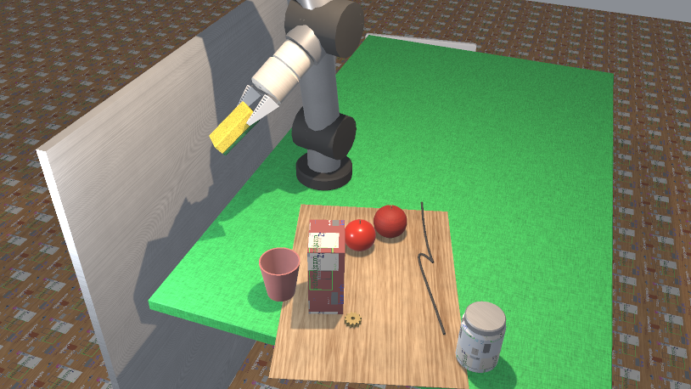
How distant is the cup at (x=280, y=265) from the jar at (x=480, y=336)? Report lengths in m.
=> 0.42 m.
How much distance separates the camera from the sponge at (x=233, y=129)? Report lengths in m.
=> 1.19 m.
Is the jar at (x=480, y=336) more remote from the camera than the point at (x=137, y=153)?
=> Nope.
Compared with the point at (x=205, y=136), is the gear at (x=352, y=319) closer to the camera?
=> Yep.
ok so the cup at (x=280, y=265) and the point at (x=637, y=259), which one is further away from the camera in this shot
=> The point at (x=637, y=259).
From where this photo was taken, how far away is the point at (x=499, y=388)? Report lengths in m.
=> 1.09 m.
